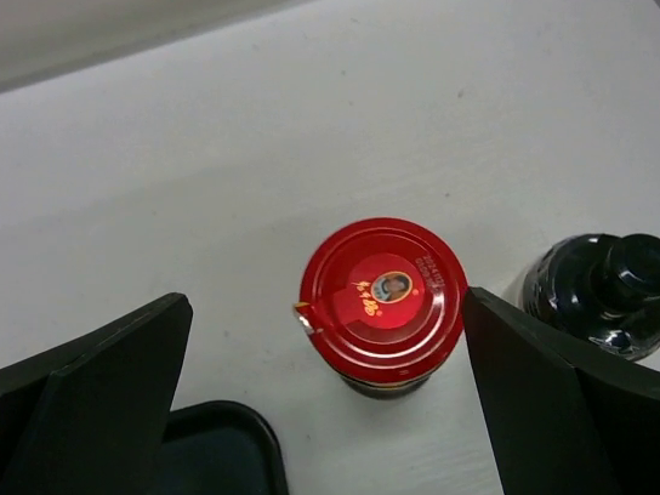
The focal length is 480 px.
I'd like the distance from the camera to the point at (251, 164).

approx. 0.369 m

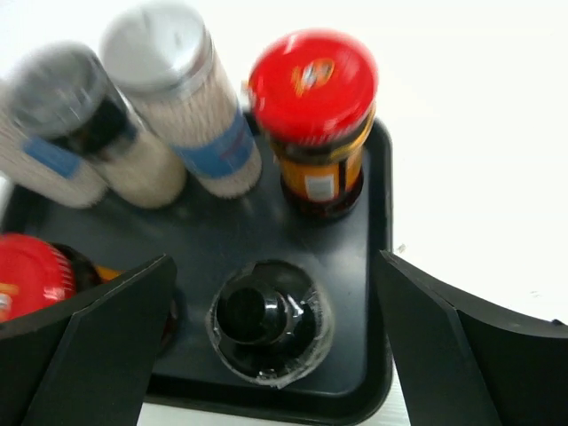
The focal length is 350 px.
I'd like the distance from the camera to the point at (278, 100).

approx. 0.173 m

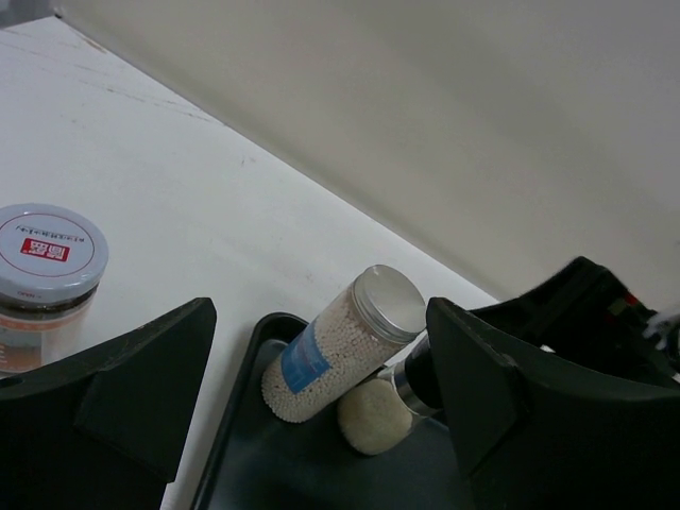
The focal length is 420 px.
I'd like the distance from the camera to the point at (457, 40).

approx. 0.534 m

